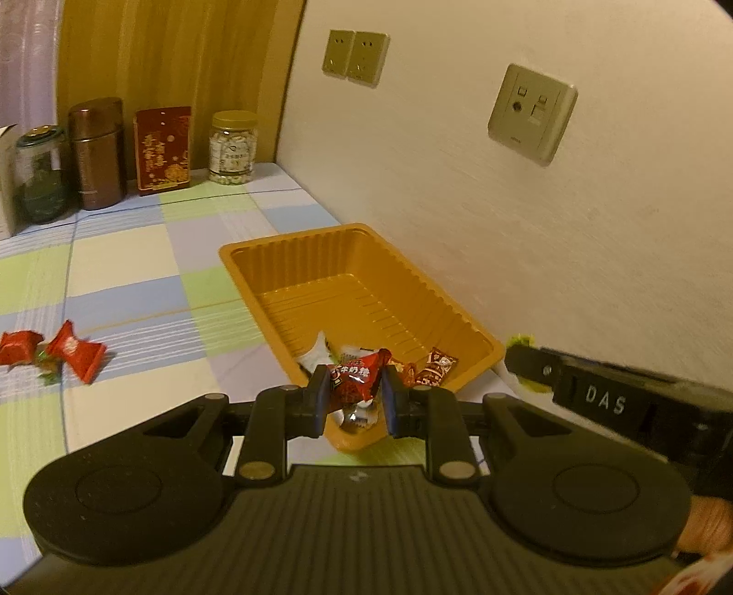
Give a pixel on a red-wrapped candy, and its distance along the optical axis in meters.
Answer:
(351,378), 0.143 meters

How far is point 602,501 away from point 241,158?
2.283 ft

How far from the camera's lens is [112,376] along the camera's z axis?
0.900 feet

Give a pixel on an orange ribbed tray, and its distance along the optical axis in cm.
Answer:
(293, 250), 42.0 cm

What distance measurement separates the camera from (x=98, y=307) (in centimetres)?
33.3

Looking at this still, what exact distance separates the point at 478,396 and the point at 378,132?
1.279 feet

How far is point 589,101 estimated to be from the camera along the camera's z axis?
0.231 meters

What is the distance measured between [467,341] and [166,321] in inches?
13.39

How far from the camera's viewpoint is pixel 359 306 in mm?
438

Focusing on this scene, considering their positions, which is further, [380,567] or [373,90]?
[373,90]

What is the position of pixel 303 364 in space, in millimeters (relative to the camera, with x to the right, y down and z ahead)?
(-52, 72, 327)

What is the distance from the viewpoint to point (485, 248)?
0.378 meters

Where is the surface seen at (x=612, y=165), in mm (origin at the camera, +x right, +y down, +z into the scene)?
(235, -114, 234)

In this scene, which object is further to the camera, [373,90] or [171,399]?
[373,90]

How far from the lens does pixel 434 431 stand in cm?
7.8

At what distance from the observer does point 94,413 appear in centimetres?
23.8

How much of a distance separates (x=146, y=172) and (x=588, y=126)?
26.21 inches

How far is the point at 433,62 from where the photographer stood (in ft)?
1.185

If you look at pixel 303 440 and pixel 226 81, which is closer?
pixel 303 440
